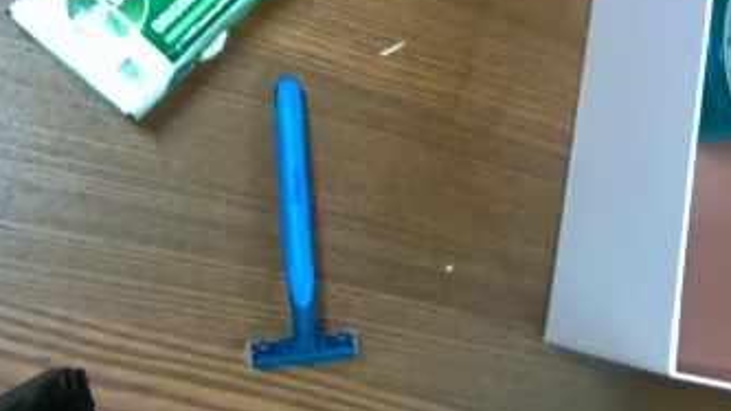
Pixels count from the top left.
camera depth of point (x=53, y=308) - 27.7cm.
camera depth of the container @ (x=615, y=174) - 27.7cm.
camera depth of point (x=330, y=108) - 30.2cm.
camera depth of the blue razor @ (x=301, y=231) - 28.2cm.
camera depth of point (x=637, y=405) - 32.1cm.
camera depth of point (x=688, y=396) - 32.7cm.
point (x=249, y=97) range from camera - 29.6cm.
